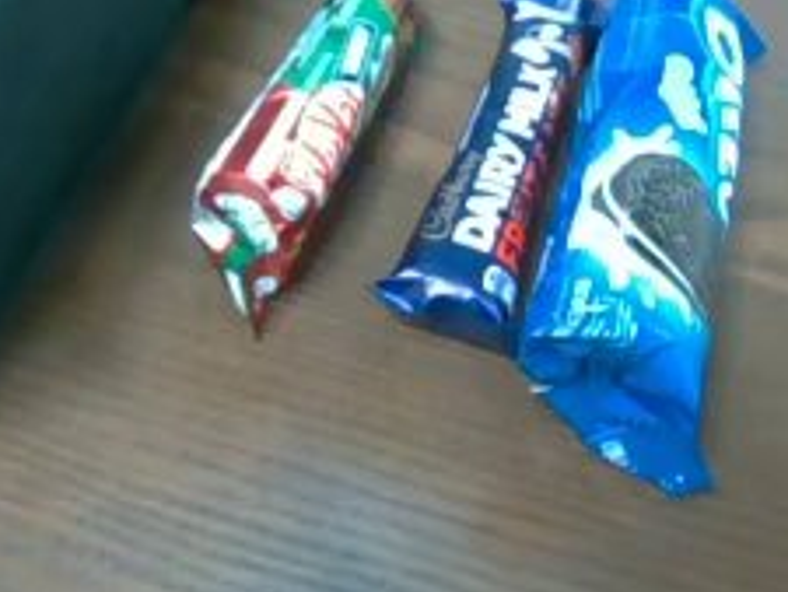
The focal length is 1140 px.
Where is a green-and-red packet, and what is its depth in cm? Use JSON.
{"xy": [278, 162], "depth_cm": 28.4}
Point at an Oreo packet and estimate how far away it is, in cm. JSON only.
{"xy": [642, 211], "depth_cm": 27.1}
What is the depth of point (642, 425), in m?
0.262
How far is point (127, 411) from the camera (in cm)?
26.0
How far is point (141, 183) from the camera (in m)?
0.308
